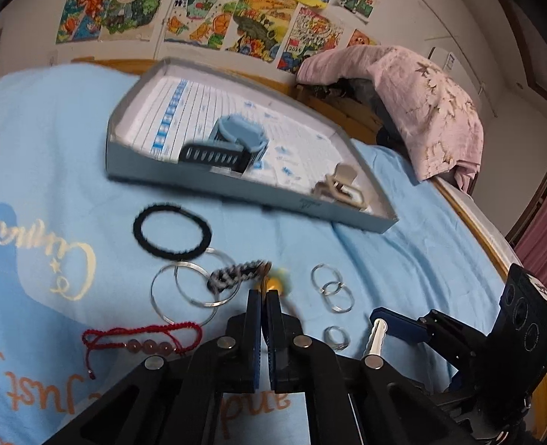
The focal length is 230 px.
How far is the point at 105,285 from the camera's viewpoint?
4.14 inches

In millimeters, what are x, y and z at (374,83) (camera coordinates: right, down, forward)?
(288, -397, 526)

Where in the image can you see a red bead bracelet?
[141,338]

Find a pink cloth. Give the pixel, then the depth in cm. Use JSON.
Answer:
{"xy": [415, 100], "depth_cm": 44.5}

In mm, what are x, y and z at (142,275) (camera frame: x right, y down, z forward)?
(-80, 32, 123)

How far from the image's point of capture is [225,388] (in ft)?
0.21

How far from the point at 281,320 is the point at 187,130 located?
0.688 feet

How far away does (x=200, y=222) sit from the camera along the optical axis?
0.562 feet

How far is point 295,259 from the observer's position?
0.637 feet

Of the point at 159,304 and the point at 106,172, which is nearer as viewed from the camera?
the point at 159,304

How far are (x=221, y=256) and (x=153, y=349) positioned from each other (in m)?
0.08

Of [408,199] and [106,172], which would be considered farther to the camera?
[408,199]

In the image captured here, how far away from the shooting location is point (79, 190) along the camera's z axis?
126 mm

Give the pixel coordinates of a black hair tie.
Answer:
(172, 232)

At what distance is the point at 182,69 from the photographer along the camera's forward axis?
0.926 ft

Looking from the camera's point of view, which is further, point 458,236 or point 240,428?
point 458,236

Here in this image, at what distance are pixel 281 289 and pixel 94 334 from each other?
123 mm

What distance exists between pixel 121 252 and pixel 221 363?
0.335 ft

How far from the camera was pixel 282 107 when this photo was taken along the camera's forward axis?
376 millimetres

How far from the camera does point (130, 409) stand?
41 mm
